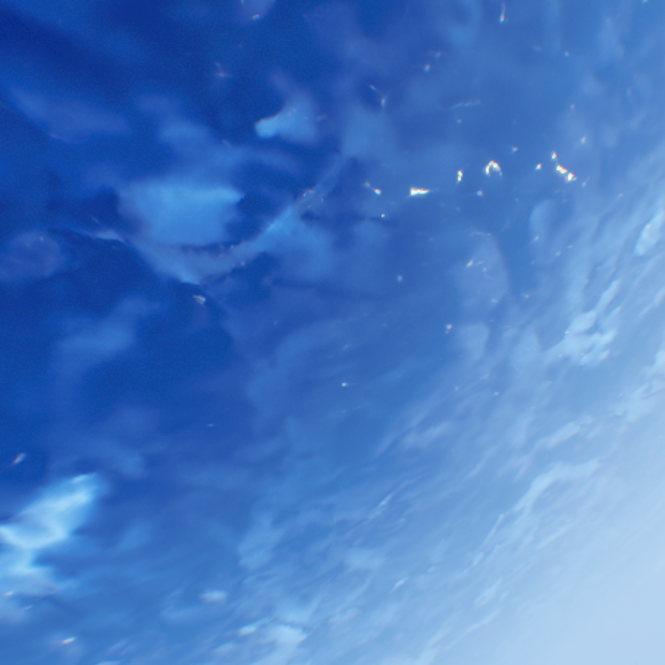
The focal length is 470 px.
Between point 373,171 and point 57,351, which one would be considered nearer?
point 57,351

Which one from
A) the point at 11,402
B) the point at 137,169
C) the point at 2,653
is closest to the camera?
the point at 137,169

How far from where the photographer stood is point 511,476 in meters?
18.3

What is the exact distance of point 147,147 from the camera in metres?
6.31

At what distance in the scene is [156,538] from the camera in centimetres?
981

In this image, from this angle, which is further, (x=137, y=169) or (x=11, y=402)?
(x=11, y=402)

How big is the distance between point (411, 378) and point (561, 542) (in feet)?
77.3

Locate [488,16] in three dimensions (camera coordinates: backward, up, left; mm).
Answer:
(-7962, 5020, -2508)

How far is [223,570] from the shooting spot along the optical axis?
38.1ft

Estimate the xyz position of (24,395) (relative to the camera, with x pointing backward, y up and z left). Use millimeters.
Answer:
(-6966, -963, 4573)

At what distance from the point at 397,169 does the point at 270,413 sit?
17.4ft

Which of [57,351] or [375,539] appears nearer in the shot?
[57,351]

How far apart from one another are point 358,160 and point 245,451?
242 inches

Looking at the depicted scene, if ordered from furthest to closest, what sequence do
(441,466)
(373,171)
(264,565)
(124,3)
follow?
(441,466)
(264,565)
(373,171)
(124,3)

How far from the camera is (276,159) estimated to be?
286 inches

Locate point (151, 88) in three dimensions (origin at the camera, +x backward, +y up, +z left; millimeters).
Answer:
(-6041, 2951, 2203)

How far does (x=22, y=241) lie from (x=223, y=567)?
9069mm

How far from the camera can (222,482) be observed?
10017 millimetres

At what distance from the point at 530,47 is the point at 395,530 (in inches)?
537

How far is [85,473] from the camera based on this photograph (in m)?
8.14

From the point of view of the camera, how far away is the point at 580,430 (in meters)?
19.7

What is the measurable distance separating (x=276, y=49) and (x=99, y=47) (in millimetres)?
2191

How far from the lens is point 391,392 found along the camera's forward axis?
11.5 metres
